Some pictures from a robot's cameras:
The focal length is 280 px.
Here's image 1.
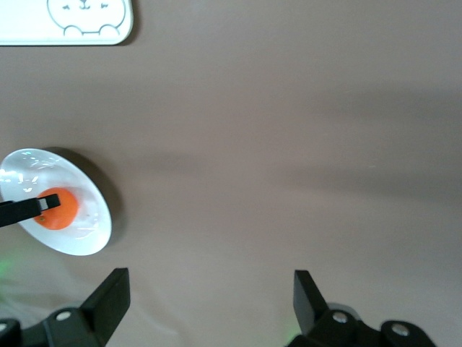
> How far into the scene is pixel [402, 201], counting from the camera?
Around 15 inches.
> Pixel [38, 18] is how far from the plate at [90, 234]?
Around 14 inches.
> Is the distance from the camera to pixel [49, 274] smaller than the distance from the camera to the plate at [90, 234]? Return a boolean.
False
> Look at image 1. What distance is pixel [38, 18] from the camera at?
Around 15 inches.
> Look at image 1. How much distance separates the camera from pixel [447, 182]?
Around 14 inches.
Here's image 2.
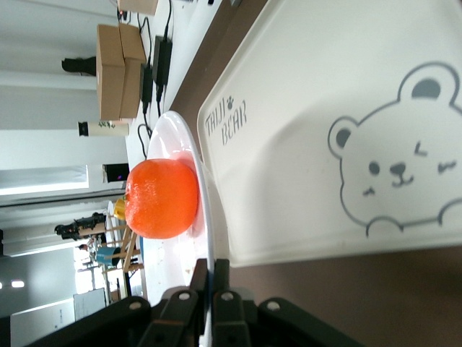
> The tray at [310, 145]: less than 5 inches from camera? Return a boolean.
False
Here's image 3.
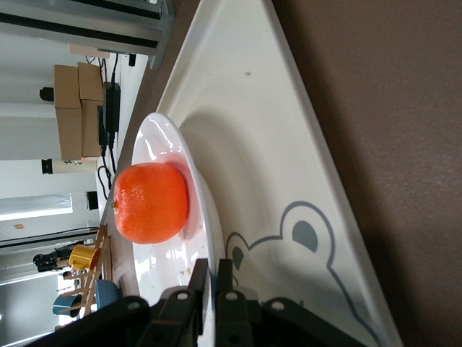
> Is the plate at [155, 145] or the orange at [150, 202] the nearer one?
The orange.
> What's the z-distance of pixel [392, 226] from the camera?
Around 4 inches.
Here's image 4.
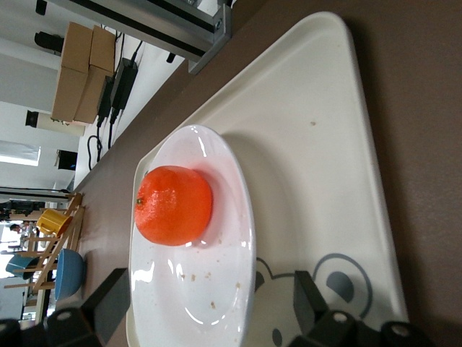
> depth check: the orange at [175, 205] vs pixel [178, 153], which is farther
Pixel [178, 153].
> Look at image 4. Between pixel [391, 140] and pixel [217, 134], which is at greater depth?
Pixel [217, 134].
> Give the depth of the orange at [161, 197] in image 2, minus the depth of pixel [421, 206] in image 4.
4 inches.
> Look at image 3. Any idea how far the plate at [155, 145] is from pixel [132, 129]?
Around 10 inches.
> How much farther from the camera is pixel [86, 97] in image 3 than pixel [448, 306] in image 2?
25 inches.
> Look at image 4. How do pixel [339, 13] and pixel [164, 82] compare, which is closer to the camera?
Pixel [339, 13].
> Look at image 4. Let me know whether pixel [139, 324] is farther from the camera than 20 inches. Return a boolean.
False
